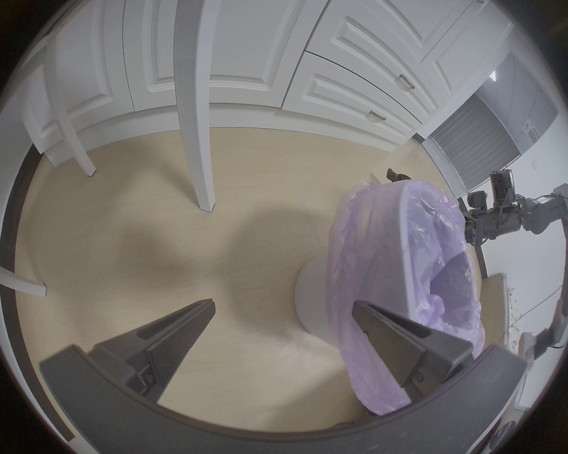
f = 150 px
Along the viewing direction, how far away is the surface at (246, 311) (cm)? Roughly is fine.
approx. 24 cm
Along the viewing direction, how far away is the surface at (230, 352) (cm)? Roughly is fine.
approx. 21 cm
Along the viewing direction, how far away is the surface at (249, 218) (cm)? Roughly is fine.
approx. 32 cm
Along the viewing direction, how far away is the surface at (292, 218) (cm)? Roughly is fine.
approx. 35 cm
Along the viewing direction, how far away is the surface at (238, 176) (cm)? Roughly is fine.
approx. 35 cm
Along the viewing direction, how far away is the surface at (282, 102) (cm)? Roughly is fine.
approx. 37 cm
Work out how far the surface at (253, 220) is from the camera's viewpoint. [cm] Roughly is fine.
approx. 32 cm
